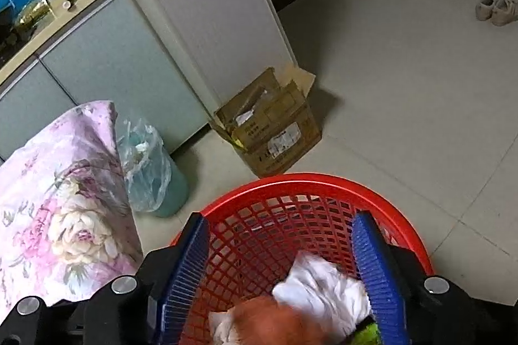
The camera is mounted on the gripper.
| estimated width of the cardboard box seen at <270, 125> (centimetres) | 30.8 |
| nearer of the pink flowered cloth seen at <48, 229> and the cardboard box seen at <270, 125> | pink flowered cloth |
